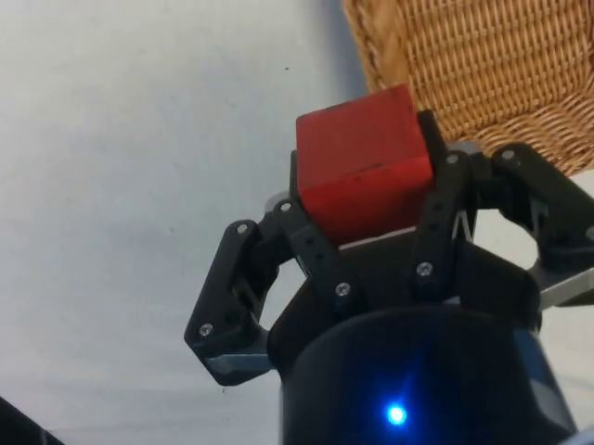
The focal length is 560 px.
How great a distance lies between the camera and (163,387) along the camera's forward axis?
0.66 metres

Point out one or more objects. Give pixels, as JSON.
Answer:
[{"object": "cube", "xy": [365, 162]}]

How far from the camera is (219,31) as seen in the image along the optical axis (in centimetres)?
39.1

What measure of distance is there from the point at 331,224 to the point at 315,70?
0.26 metres

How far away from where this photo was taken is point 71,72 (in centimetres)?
40.3

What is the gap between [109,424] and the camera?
0.70 m

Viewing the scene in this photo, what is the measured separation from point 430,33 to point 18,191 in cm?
34.4

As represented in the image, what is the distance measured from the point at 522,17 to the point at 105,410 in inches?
23.58

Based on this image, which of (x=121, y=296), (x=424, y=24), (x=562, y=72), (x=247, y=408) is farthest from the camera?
(x=247, y=408)

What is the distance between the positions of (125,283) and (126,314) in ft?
0.15

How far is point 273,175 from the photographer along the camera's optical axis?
47.3cm

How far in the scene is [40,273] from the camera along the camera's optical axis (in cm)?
52.6

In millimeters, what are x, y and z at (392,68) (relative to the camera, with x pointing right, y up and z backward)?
(62, 109, -374)

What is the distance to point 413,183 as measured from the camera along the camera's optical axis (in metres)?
0.17

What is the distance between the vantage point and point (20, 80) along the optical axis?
0.40 m

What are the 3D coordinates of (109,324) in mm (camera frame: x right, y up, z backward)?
(-193, -93, -579)

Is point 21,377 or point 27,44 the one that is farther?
point 21,377
